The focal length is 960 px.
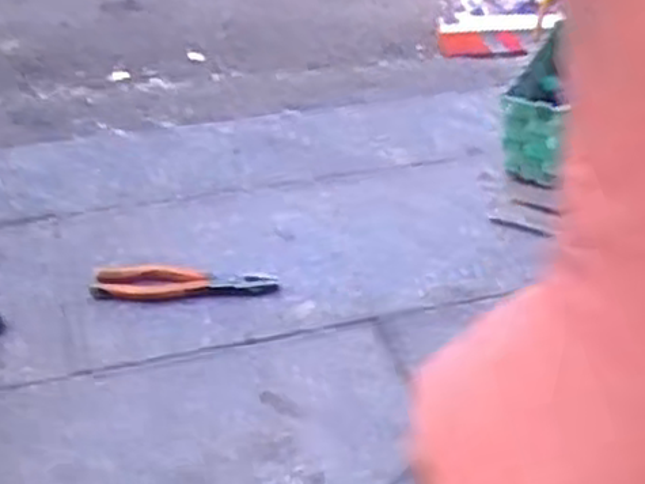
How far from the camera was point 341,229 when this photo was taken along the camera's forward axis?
1.16 meters

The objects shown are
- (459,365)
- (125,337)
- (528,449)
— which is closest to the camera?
(528,449)

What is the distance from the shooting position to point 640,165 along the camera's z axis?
240mm

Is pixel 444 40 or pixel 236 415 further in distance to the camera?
pixel 444 40

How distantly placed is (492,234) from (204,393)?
423mm

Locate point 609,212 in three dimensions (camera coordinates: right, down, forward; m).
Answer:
(0.074, -0.007, 0.246)

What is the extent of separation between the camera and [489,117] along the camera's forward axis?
1.43 metres

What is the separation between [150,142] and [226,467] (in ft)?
2.23

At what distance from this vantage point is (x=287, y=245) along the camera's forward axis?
3.742 feet

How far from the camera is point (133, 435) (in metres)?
0.87

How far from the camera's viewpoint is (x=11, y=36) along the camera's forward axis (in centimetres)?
204.8

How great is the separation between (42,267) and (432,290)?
446mm

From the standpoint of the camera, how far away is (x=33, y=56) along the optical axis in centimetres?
198.1

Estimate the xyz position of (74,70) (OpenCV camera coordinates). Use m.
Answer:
(-0.476, -0.326, 1.918)

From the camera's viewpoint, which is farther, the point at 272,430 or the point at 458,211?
the point at 458,211

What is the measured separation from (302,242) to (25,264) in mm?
317

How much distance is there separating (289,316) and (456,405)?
76.6 centimetres

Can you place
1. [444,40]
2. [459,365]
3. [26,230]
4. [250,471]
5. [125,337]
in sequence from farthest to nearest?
[444,40], [26,230], [125,337], [250,471], [459,365]

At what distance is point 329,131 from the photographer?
1.41 m

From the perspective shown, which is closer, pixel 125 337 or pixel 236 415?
pixel 236 415

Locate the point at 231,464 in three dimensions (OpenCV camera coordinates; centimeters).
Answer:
(-8.0, 19.6, 83.3)

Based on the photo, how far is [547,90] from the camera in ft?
4.42

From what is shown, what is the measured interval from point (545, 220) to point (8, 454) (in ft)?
2.20
